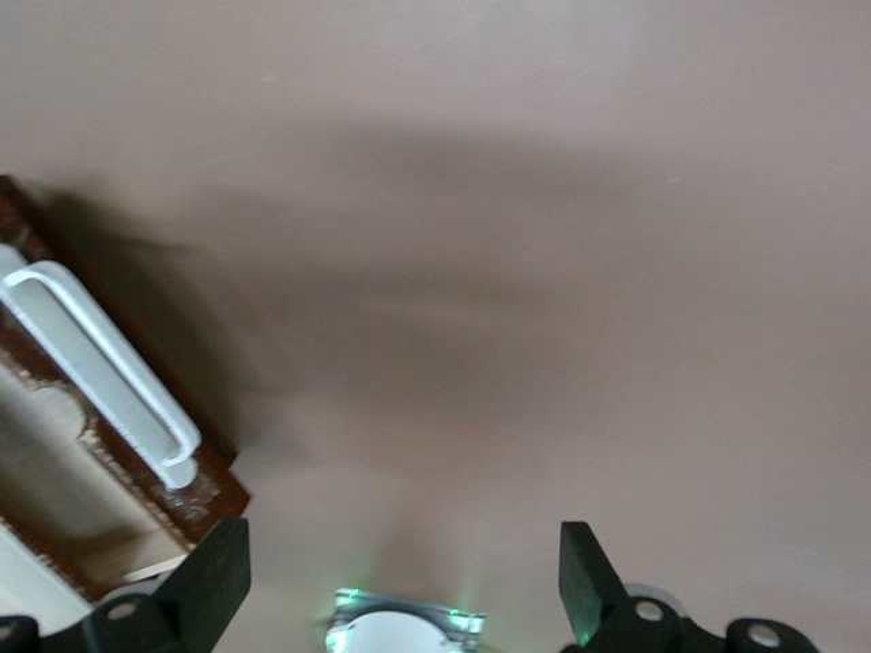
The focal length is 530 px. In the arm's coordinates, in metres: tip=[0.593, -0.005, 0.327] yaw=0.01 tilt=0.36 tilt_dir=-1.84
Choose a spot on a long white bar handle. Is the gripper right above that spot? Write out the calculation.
Long white bar handle: pixel (44, 295)
Spot straight below the gripper: (461, 207)
Offset right in the picture ≈ -0.268 m
Offset up in the picture ≈ -0.020 m
Picture right, in the arm's axes = (cos(yaw), sin(yaw)) = (cos(0.01), sin(0.01)) = (1.000, 0.010)
Picture up, in the arm's axes = (-sin(yaw), cos(yaw)) = (-0.010, 1.000)
Move = offset right × picture right + offset up × picture up = -0.268 × (1.000, 0.010) + (-0.020) × (-0.010, 1.000) = (-0.268, -0.023) m
New position = tip + move = (0.593, -0.005) + (-0.268, -0.023) = (0.325, -0.028) m
Length of the move = √((-0.268)² + (-0.023)²) = 0.269 m
Lined up (within 0.02 m)? 0.269 ≥ 0.02, so no
